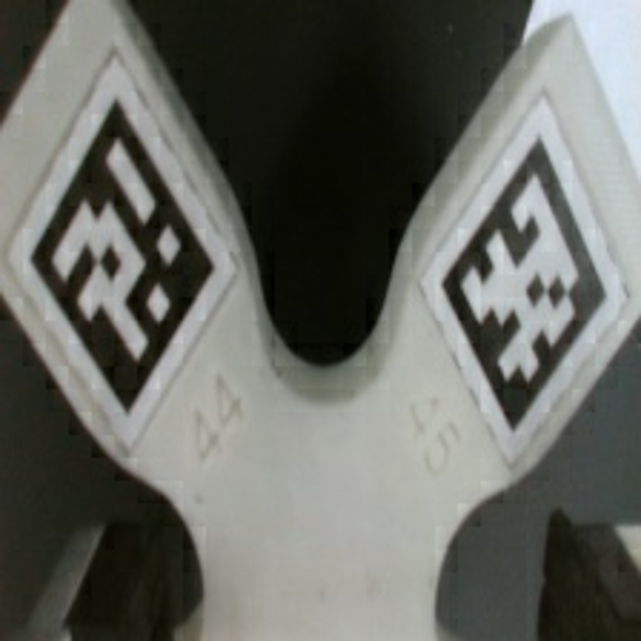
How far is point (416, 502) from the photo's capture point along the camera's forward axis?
75 millimetres

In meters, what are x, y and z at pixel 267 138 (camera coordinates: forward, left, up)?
(0.105, 0.013, 0.023)

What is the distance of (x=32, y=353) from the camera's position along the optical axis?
109mm

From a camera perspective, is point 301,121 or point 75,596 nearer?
point 75,596

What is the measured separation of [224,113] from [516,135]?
0.210 ft

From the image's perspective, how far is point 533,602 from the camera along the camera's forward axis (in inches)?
4.91

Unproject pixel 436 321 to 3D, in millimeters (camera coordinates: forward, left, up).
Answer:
(71, -17, -1)

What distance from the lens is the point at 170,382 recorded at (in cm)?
7.4

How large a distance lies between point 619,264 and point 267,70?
73 millimetres

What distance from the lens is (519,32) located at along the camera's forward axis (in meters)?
0.105

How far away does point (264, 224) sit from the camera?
10.8cm

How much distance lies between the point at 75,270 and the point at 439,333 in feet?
0.190

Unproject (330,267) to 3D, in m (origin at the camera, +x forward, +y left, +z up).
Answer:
(0.110, -0.001, 0.007)

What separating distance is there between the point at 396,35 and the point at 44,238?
0.244 ft

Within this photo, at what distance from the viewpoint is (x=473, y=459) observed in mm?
74

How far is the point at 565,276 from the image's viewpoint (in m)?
0.071

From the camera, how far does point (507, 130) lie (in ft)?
0.220

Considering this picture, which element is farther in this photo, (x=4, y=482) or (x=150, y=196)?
(x=4, y=482)

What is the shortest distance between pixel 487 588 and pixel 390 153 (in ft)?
0.234

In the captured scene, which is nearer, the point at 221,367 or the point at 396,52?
the point at 221,367

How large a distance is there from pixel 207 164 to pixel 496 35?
2.72 inches
